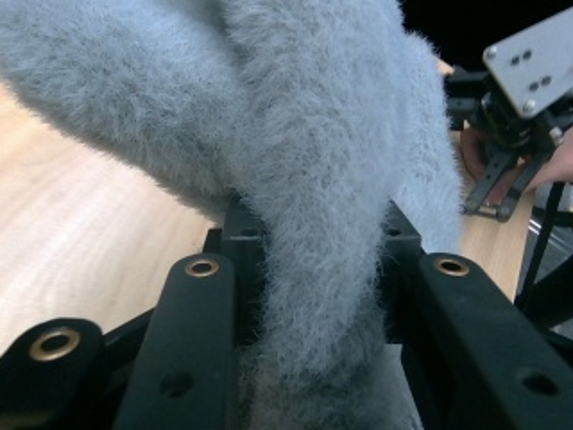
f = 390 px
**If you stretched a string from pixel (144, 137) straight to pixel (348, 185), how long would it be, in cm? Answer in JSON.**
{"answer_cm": 5.2}

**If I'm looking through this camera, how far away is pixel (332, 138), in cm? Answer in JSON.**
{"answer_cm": 8.5}

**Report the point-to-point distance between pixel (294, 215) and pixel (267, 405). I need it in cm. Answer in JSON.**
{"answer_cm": 4.2}

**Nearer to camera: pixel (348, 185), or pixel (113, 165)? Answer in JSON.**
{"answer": "pixel (348, 185)"}

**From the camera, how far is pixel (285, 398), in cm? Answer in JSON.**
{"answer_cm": 8.4}

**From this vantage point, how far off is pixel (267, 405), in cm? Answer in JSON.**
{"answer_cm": 8.5}

